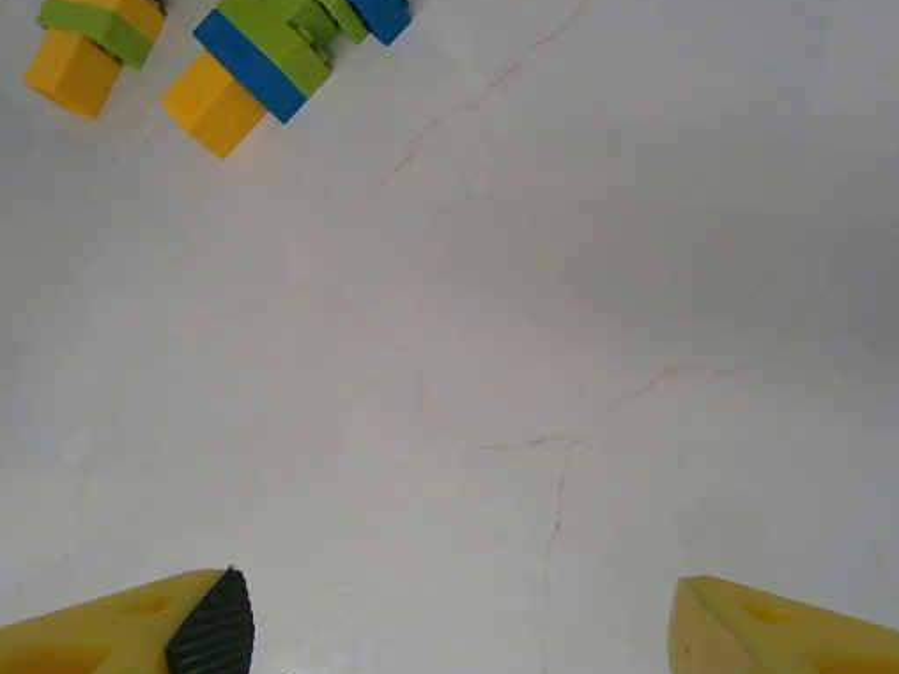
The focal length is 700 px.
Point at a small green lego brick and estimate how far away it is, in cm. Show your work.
Location: (64, 15)
Endpoints: (44, 4), (148, 52)
Size in pixels = √((148 - 44)² + (52 - 4)²) = 115 px
True size ≈ 6.8 cm
Distance from the camera = focal length · true size / size in pixels = 700 · 6.8 / 115 = 41.4 cm
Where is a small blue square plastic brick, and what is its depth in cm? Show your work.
Location: (216, 36)
Endpoints: (203, 19), (296, 112)
Size in pixels = √((296 - 203)² + (112 - 19)²) = 132 px
True size ≈ 6.6 cm
Distance from the camera = focal length · true size / size in pixels = 700 · 6.6 / 132 = 35.0 cm
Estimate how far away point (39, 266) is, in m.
0.418
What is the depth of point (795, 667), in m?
0.066
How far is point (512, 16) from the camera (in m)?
0.340
